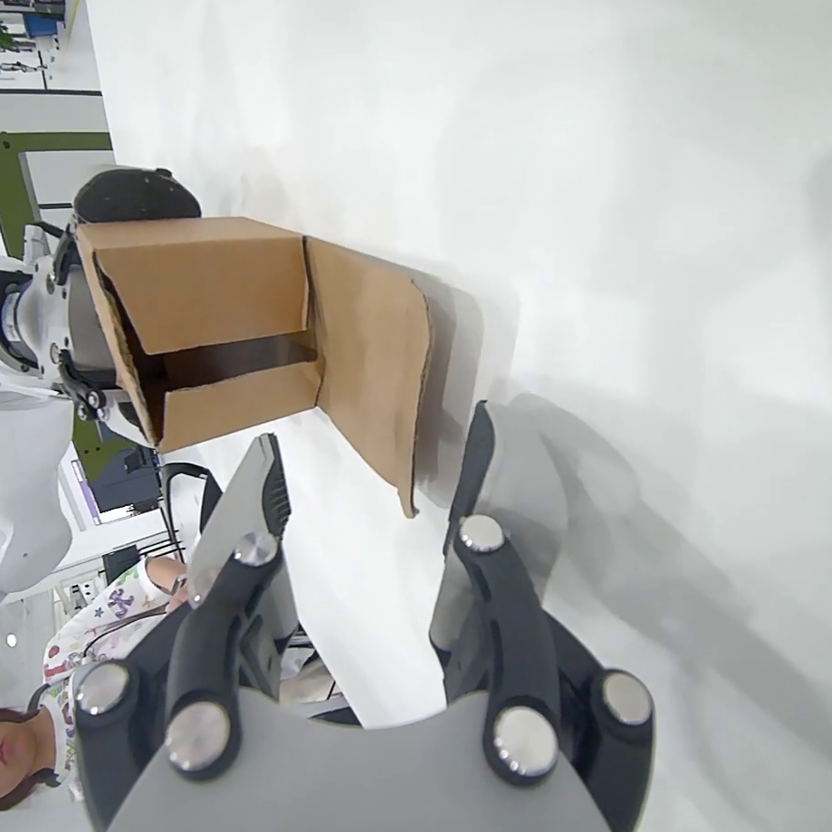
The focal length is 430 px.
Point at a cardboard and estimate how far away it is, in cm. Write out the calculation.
Pixel: (230, 322)
Edge pixels: (230, 431), (284, 230)
Size in the image = sqrt((284 - 230)^2 + (431 - 230)^2) = 208 px
True size ≈ 8.5 cm
Distance = focal length * true size / size in the image = 430 * 8.5 / 208 = 17.6 cm
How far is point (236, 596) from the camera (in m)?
0.07
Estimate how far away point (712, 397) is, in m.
0.07
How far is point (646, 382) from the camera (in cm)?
8.2
